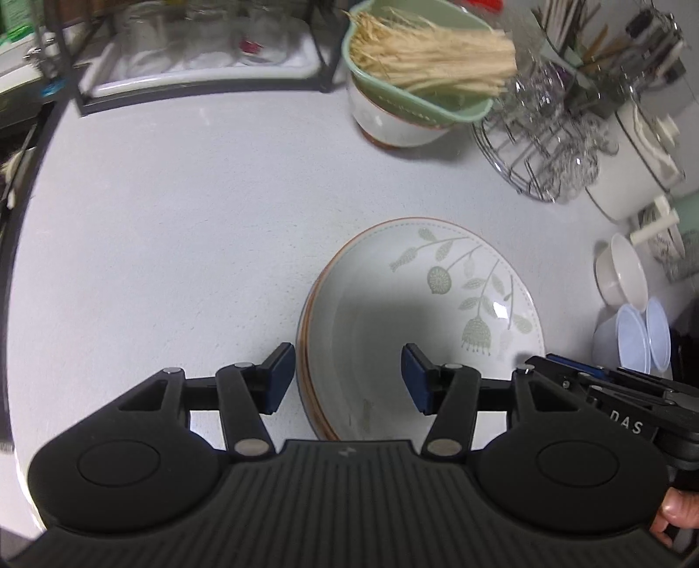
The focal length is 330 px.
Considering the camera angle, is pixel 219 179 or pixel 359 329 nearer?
pixel 359 329

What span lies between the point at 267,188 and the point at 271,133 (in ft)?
0.220

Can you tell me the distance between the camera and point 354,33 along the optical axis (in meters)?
0.217

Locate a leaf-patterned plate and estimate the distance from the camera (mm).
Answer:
(420, 323), 235 mm

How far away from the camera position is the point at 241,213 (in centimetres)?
24.4

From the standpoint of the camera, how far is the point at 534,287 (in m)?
0.311

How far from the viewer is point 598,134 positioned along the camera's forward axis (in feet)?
0.900

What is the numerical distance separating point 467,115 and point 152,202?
0.886 feet

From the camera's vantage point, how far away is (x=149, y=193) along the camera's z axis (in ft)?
0.742

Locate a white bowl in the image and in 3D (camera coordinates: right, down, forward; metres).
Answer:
(389, 127), at (0.035, -0.127, 0.262)

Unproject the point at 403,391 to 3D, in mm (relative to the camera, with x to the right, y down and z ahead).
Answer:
(38, 81, 215)

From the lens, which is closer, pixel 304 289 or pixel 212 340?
pixel 212 340

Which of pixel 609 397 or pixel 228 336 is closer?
pixel 609 397

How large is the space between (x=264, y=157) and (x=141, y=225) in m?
0.120

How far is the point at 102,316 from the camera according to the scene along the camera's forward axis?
0.600 ft

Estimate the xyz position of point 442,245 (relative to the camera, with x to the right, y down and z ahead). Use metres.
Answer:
(0.070, -0.022, 0.239)

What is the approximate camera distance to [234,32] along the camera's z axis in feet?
0.890

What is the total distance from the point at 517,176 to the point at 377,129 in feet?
0.678

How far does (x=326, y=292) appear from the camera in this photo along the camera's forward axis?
0.192 metres
